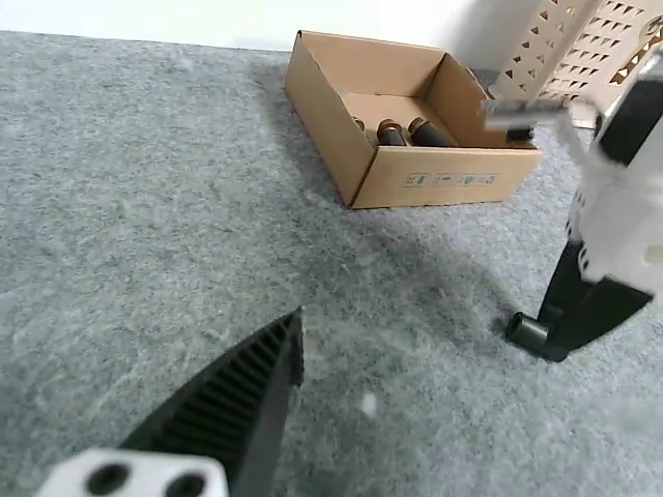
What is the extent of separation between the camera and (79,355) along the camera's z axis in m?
0.200

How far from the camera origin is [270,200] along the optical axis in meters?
0.303

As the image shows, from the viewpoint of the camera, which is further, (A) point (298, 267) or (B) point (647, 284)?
(A) point (298, 267)

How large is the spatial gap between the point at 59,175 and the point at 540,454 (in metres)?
0.297

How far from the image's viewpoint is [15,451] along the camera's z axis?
0.170 m

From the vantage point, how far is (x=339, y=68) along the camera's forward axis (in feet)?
1.324

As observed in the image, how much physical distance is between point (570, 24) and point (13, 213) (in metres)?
0.476

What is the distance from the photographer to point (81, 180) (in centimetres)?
26.6

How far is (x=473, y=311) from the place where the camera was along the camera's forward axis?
0.290m

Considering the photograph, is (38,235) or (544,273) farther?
(544,273)

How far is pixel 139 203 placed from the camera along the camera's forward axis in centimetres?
26.7

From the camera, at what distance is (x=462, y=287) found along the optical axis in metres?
0.302

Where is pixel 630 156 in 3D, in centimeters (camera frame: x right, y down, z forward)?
(12.9, -3.9, 20.2)

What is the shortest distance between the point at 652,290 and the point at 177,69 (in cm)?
34.6

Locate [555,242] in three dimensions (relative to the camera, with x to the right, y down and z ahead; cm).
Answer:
(17.6, -0.4, 36.9)
